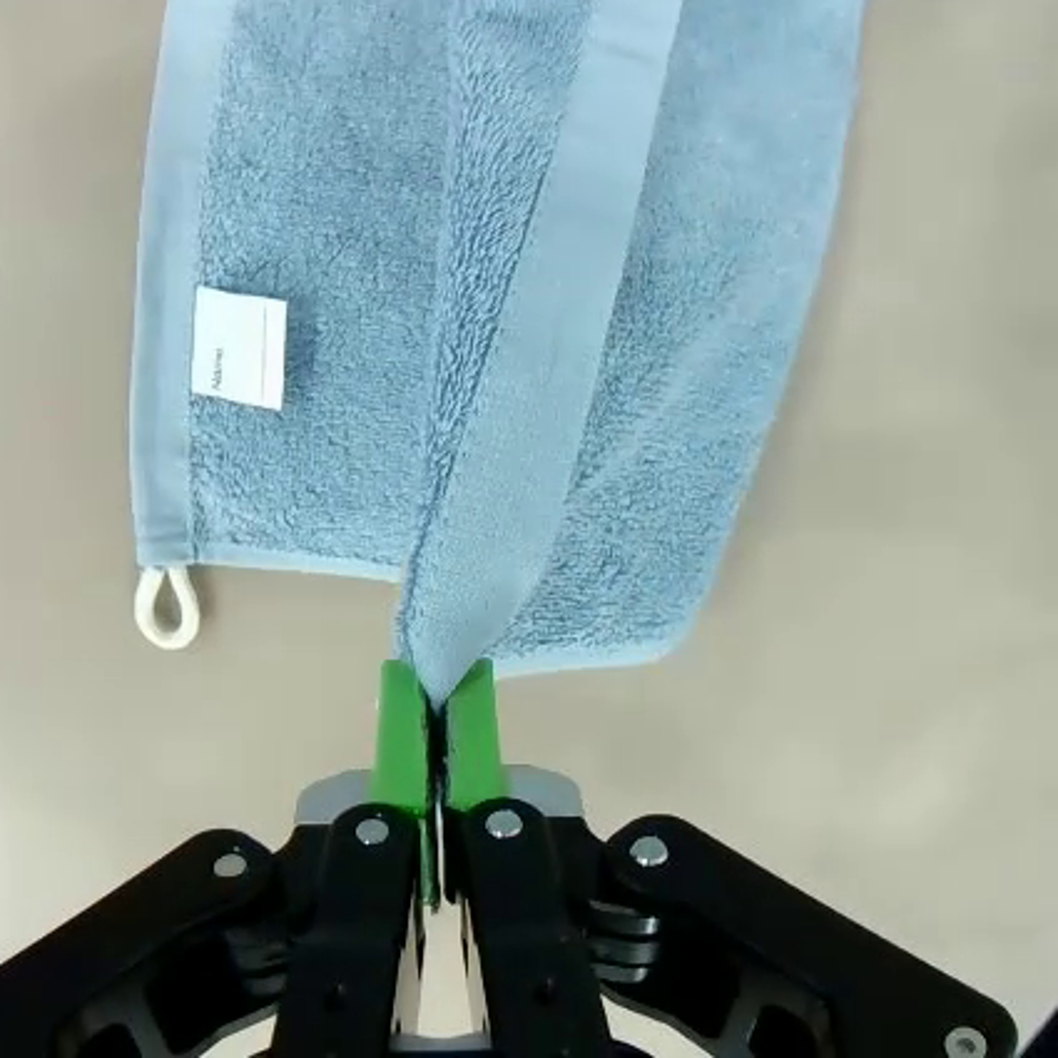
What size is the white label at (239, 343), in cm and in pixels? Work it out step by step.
Real size ≈ 3.2 cm
Endpoints: (237, 403), (241, 294)
Apparent size = √((241 − 237)² + (403 − 294)²) = 109 px
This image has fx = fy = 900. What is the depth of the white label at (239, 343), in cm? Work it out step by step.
Depth = focal length × real size ÷ apparent size = 900 × 3.2 ÷ 109 = 26.4 cm
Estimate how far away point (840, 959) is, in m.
0.078
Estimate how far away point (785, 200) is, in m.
0.235
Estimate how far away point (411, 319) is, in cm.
25.2
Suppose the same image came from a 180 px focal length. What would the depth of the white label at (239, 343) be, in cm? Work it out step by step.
Depth = focal length × real size ÷ apparent size = 180 × 3.2 ÷ 109 = 5.3 cm
